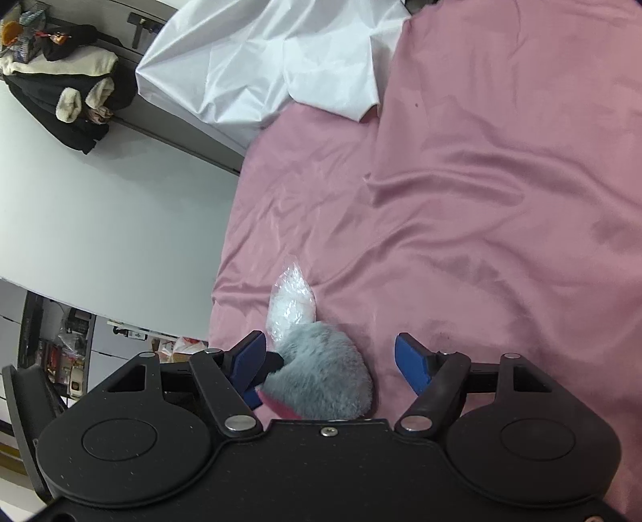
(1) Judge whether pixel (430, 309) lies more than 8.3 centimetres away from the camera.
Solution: Yes.
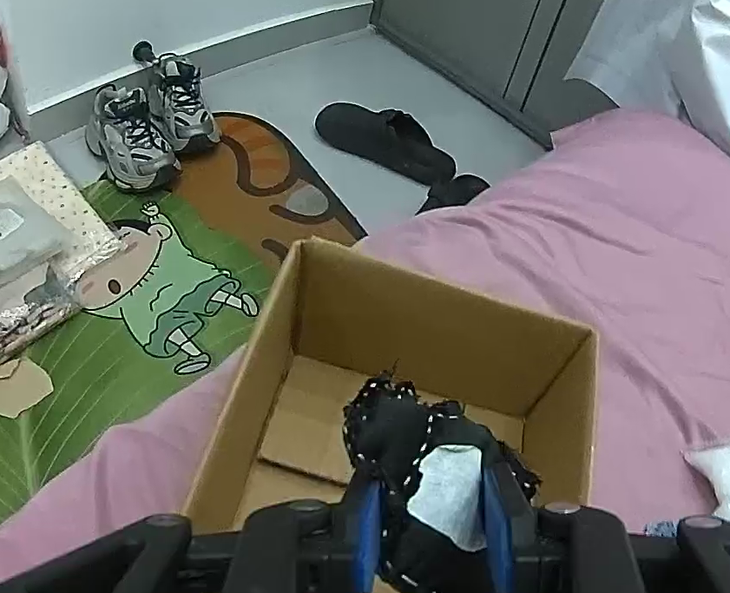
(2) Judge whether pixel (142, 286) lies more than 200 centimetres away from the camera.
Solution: No.
